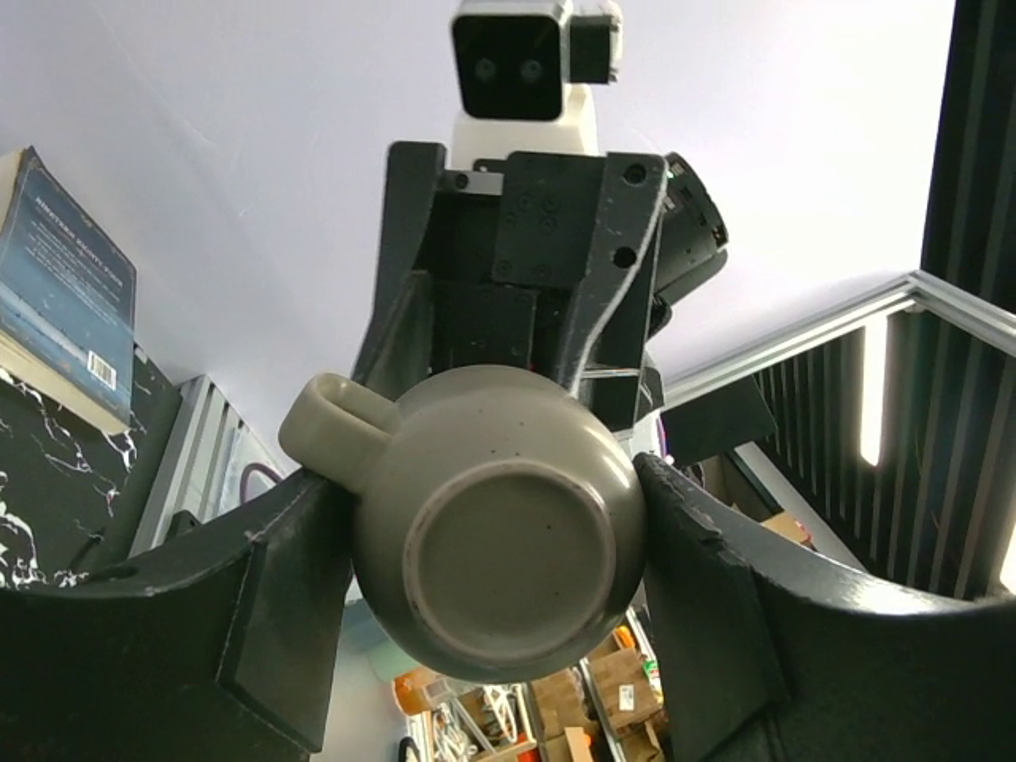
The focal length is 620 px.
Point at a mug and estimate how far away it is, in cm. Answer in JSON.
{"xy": [499, 519], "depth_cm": 11.1}
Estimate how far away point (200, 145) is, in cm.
58.3
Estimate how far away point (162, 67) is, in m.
0.541
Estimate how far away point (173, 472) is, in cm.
57.2
